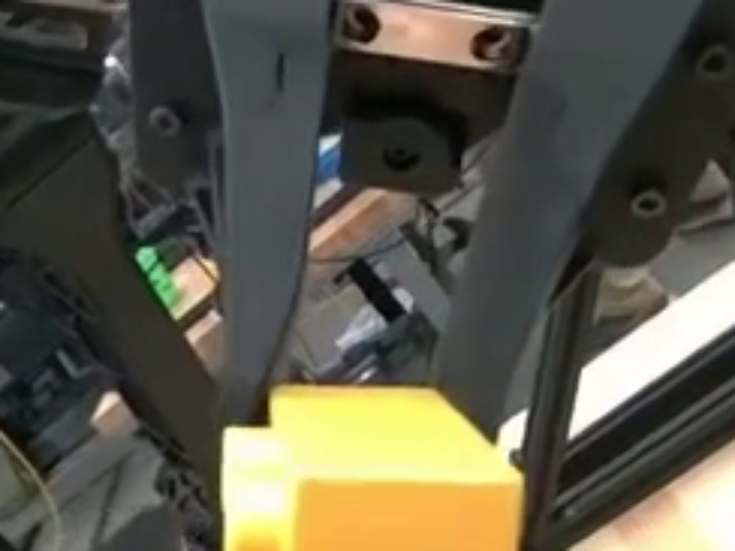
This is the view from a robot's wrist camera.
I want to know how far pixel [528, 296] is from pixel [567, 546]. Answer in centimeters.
51 cm
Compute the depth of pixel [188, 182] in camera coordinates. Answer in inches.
7 in
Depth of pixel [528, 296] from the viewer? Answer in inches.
4 in
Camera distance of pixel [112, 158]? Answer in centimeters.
48 cm
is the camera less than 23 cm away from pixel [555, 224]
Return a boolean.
true
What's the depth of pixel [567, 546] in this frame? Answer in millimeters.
589 mm
